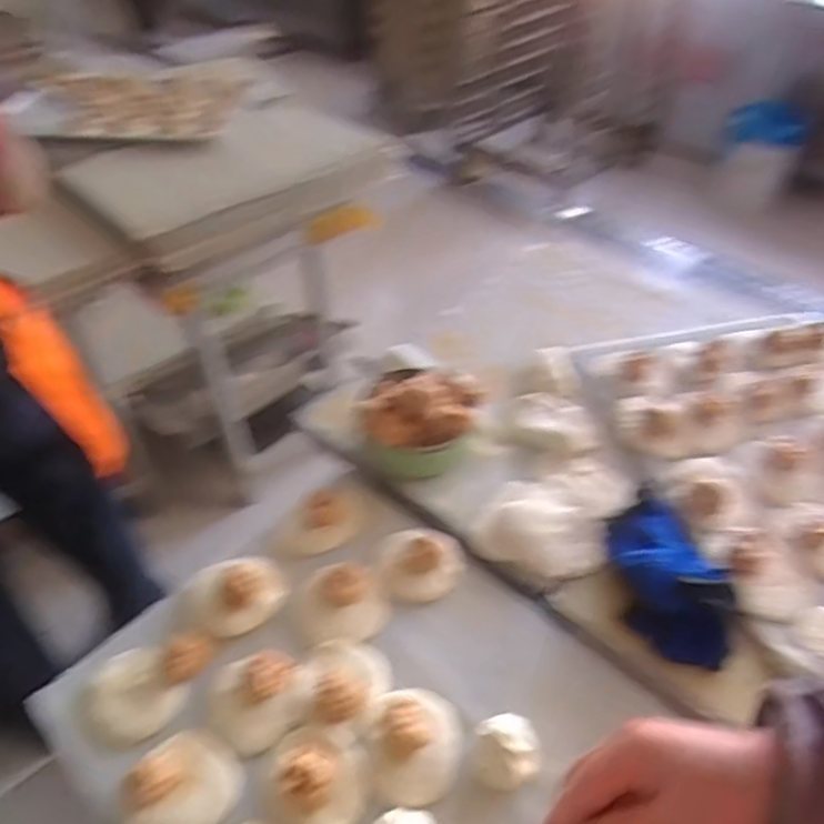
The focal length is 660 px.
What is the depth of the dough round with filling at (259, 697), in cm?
60.4
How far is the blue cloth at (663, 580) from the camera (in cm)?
66.3
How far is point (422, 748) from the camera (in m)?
0.559
